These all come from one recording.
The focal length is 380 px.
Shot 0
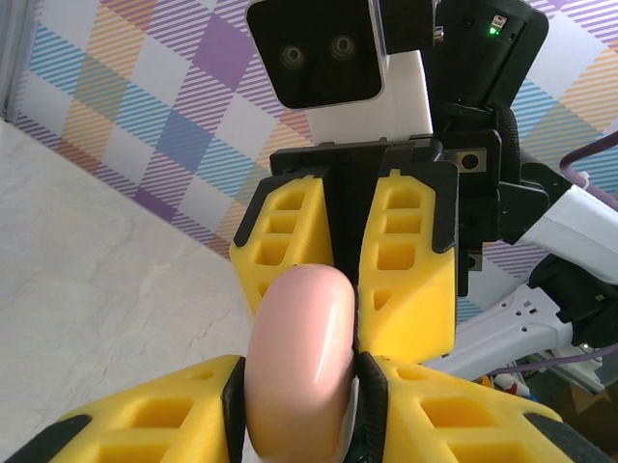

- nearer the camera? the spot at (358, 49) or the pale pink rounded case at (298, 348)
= pale pink rounded case at (298, 348)
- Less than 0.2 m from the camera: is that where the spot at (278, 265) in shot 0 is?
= yes
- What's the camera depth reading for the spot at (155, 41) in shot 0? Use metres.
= 0.637
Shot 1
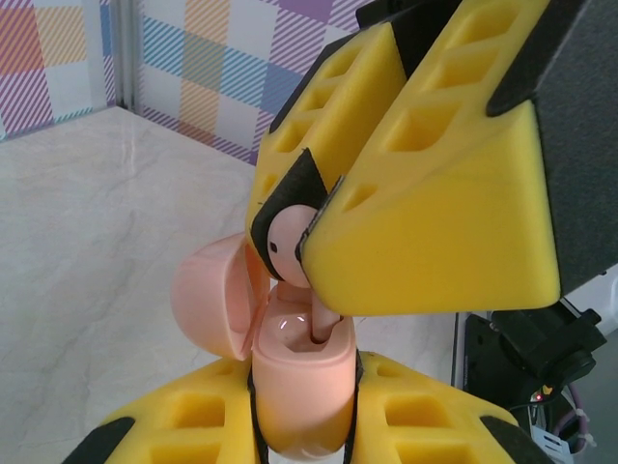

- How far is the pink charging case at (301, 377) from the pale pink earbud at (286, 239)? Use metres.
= 0.024
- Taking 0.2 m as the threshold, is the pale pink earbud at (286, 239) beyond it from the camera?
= no
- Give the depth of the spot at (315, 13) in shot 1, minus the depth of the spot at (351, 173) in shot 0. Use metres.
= 0.450
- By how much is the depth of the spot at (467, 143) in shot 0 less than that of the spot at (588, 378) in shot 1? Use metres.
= 0.347
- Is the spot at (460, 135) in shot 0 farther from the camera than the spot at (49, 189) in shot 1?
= no
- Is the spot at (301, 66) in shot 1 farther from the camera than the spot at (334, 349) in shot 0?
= yes
